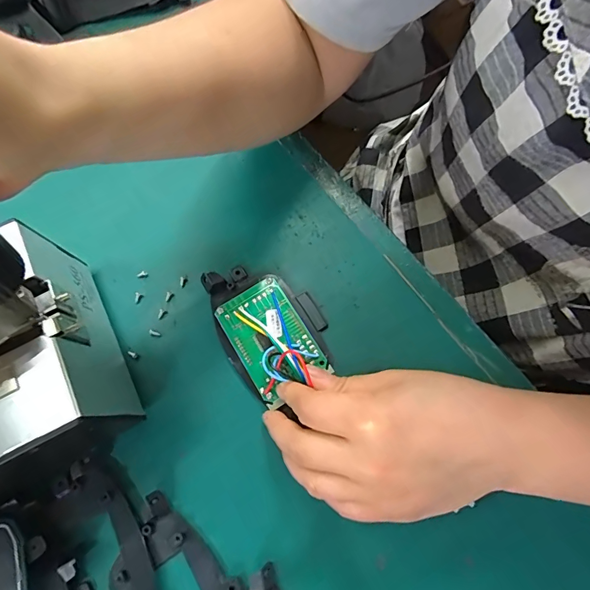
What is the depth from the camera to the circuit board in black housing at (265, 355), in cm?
26.8
